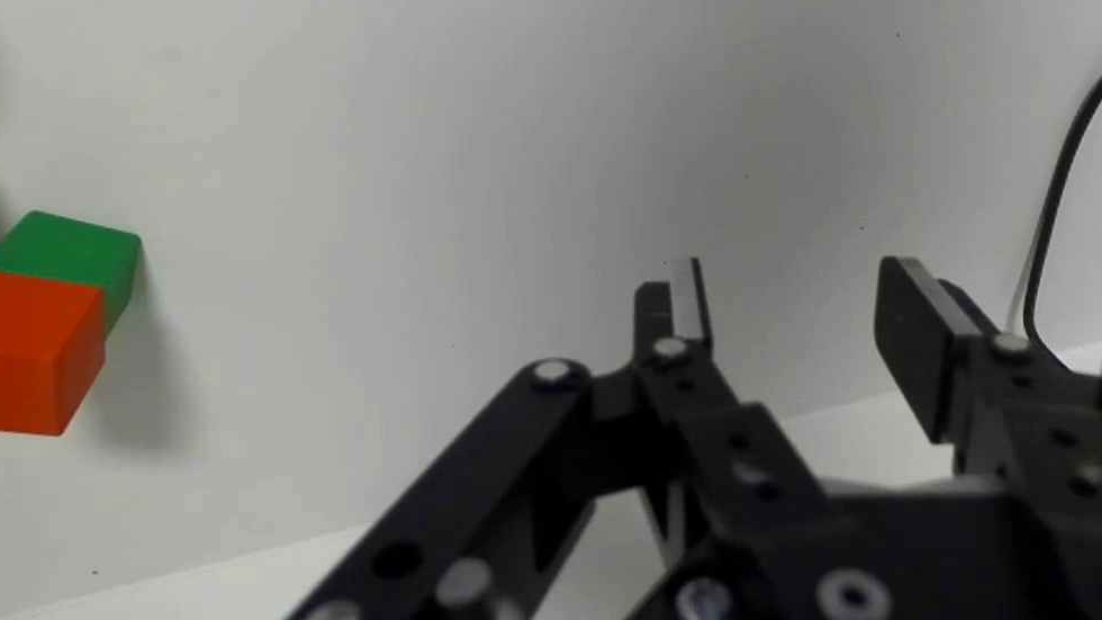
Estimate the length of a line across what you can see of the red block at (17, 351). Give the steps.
True size ≈ 6.9 cm
Opposite edges: (10, 430), (24, 276)
Size in pixels = √((24 - 10)² + (430 - 276)²) = 155 px
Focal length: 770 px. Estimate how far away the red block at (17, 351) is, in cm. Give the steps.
Depth = focal length × true size / size in pixels = 770 × 6.9 / 155 = 34.3 cm
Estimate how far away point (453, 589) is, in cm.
8.0
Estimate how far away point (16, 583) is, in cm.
54.4
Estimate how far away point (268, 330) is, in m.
0.455
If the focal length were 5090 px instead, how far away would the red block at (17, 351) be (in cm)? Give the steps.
Depth = focal length × true size / size in pixels = 5090 × 6.9 / 155 = 226.6 cm
